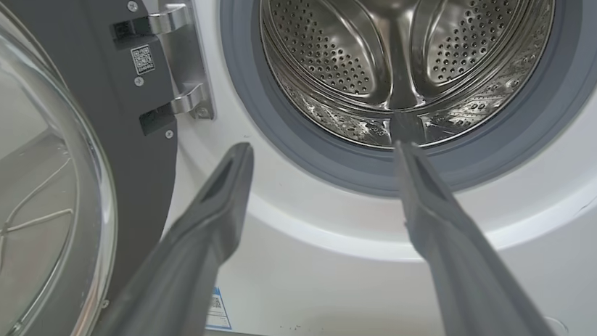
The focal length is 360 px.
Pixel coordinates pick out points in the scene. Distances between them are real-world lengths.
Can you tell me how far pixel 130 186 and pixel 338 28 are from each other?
1.666 ft

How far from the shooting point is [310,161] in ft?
1.307

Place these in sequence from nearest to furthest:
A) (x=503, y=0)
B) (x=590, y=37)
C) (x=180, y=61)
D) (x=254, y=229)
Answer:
1. (x=590, y=37)
2. (x=180, y=61)
3. (x=254, y=229)
4. (x=503, y=0)

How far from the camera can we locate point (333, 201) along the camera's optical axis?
1.402ft

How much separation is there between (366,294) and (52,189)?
372 mm

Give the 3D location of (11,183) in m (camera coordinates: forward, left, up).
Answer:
(0.253, 0.190, -0.010)

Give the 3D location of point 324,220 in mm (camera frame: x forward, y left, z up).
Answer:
(445, -32, -63)

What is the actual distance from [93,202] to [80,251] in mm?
53

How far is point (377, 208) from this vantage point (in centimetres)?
42.1

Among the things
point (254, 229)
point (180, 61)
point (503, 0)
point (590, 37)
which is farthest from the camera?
point (503, 0)

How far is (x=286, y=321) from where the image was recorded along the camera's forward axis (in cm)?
55.7

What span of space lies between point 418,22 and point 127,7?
1.767 feet

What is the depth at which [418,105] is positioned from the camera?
735 millimetres

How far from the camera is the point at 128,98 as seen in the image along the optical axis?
11.44 inches

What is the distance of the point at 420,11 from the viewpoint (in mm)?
628

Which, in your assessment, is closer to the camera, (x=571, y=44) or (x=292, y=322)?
(x=571, y=44)

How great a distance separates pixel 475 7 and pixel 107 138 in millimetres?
640

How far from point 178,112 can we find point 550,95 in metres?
0.349

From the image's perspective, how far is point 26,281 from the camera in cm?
28.4

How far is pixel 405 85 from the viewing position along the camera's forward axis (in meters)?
0.722

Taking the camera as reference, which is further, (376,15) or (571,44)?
(376,15)

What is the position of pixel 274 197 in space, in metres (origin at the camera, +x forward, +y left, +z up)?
(0.437, 0.028, -0.034)
